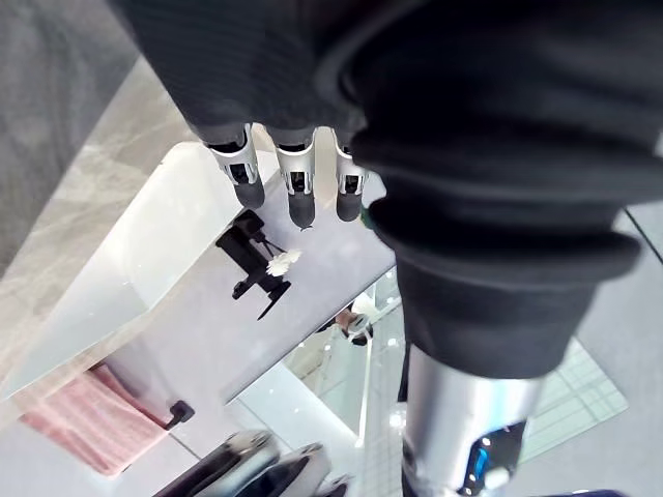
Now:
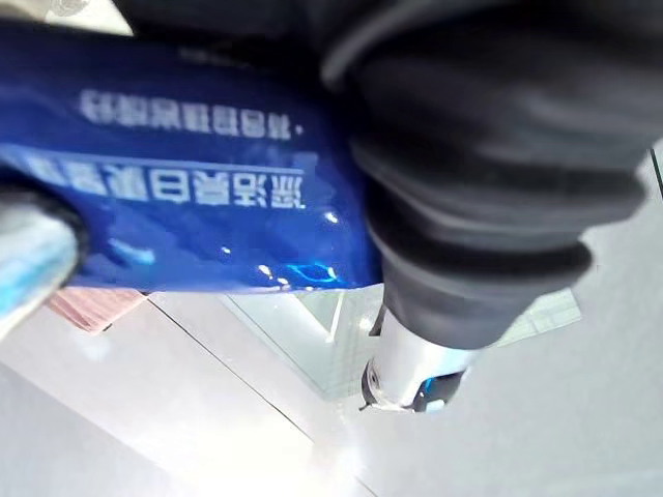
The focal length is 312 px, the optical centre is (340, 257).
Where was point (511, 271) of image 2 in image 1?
on the gripper
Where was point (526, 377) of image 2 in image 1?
[594, 479]
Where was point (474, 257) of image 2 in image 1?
on the gripper
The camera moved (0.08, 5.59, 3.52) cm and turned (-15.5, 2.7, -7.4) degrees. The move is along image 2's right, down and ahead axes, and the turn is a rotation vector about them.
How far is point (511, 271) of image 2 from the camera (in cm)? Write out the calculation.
Same point in image 1: it moves with the camera, so can't triangulate
Estimated depth: about 8.7 cm
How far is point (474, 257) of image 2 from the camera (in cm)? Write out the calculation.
Same point in image 1: it moves with the camera, so can't triangulate
Estimated depth: about 8.1 cm
